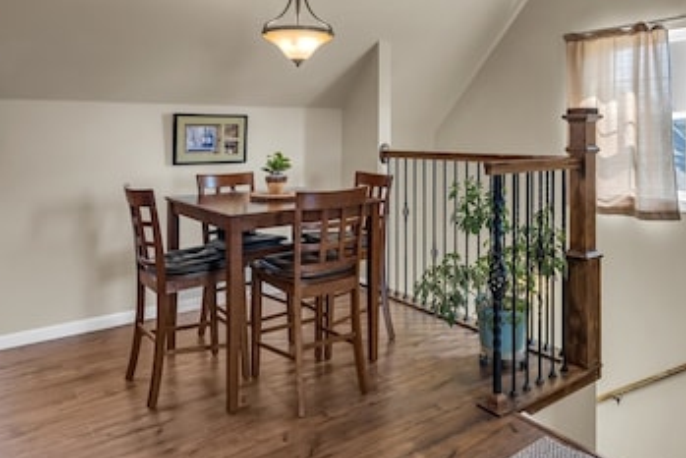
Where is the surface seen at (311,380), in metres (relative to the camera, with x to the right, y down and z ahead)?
(-0.15, 0.77, 3.16)

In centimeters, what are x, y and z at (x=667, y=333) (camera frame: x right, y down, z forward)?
(219, 69, 388)

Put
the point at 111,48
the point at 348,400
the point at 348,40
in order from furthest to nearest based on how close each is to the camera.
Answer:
the point at 348,40
the point at 111,48
the point at 348,400

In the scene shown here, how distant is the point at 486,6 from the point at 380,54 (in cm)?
97

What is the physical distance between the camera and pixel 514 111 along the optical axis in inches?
186

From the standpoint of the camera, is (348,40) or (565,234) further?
(348,40)

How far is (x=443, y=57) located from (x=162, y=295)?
122 inches

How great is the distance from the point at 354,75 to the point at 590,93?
182 cm

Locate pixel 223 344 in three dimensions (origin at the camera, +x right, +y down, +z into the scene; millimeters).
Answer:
(-699, 668, 3599)

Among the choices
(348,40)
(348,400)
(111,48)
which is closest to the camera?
(348,400)

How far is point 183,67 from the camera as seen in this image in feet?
12.9

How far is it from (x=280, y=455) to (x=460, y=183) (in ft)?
9.24

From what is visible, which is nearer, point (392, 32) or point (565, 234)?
point (565, 234)

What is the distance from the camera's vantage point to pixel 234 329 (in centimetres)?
273

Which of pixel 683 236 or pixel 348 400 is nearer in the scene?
pixel 348 400

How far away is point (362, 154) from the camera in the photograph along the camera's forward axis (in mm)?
4786

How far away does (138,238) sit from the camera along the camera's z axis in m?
3.02

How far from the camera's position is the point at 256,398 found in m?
2.99

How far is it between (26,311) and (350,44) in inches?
110

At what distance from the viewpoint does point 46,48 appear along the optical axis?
11.1ft

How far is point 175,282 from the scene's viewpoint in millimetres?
2908

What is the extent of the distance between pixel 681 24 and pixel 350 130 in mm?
2591

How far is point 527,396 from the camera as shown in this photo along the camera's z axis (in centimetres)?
286
